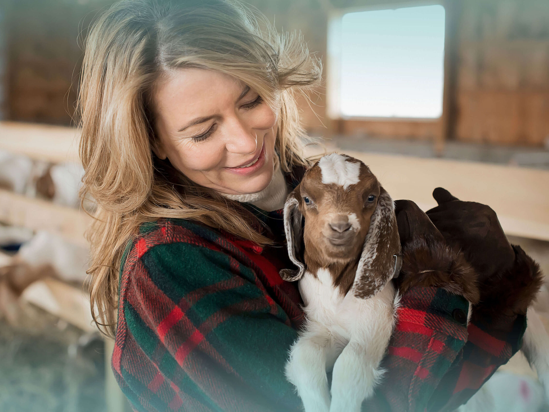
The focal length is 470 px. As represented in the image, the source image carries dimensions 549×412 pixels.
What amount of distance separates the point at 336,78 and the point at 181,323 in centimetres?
37

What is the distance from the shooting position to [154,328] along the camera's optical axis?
21.6 inches

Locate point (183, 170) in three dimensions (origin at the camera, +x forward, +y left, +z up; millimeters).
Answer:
(617, 120, 47)

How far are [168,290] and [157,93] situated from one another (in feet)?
0.77

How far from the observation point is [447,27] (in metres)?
0.65

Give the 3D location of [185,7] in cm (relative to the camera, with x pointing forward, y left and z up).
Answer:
(55, 10, 23)

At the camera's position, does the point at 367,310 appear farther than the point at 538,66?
No

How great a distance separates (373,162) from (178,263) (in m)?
0.30

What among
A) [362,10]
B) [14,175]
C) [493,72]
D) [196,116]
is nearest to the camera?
[196,116]

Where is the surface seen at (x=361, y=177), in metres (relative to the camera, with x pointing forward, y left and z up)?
(0.52, -0.10, 0.03)

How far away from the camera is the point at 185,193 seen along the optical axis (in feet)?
2.09

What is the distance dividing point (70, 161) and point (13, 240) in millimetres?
1017

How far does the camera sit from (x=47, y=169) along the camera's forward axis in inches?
89.7

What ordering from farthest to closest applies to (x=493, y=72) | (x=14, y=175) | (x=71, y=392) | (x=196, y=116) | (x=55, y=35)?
1. (x=493, y=72)
2. (x=14, y=175)
3. (x=71, y=392)
4. (x=55, y=35)
5. (x=196, y=116)

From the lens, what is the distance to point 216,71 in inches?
20.5

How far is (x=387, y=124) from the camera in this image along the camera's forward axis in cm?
308

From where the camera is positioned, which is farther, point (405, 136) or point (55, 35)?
point (405, 136)

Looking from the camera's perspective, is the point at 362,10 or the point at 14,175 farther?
the point at 14,175

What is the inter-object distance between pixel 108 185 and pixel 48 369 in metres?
1.49

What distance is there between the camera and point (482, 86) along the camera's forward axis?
276cm

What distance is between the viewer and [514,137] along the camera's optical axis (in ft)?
10.4

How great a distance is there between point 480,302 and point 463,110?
105 inches

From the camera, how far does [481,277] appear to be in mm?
612
